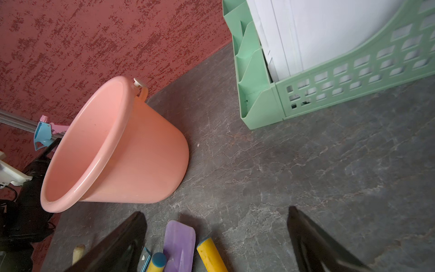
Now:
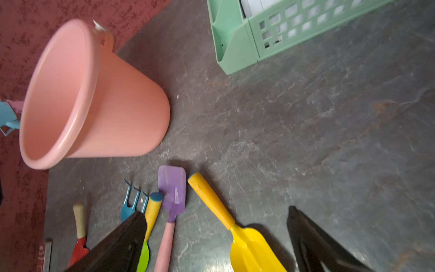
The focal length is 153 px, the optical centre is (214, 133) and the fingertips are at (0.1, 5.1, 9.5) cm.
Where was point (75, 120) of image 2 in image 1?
[96, 165]
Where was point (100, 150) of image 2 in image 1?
[114, 195]
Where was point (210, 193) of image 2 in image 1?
[222, 270]
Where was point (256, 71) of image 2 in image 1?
[282, 129]
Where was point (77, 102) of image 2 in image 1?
[102, 148]
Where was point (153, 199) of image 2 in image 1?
[155, 264]
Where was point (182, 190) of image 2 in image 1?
[189, 256]
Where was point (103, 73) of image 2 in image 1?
[132, 121]
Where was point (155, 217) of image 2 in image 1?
out of view
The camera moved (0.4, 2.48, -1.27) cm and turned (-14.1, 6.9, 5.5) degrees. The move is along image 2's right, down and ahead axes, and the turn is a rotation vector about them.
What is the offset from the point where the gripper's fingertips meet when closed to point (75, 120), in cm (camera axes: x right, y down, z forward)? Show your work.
In image 1: (96, 165)
Lens distortion: small, but non-square pixels can throw off triangulation
Depth: about 17.8 cm
Right of the camera: about -16.3 cm
Down from the camera: about -1.4 cm
Offset = (right, down, depth) - fingertips = (-16.3, -1.4, 17.8) - (0.1, 5.1, 9.5) = (-16.4, -6.5, 8.3) cm
Between the fingers? no
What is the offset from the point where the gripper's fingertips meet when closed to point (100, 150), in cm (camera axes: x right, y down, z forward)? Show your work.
In image 1: (114, 195)
Lens distortion: small, but non-square pixels can throw off triangulation
Depth: about 24.5 cm
Right of the camera = (x - centre x) * depth / focal length = (100 - 214) * 24.5 / 153 = -18.3 cm
Down from the camera = (y - centre y) * depth / focal length = (150 - 133) * 24.5 / 153 = 2.7 cm
Offset = (right, down, depth) - fingertips = (-18.3, 2.7, 24.5) - (0.1, 5.1, 9.5) = (-18.4, -2.4, 15.0) cm
Between the fingers? no
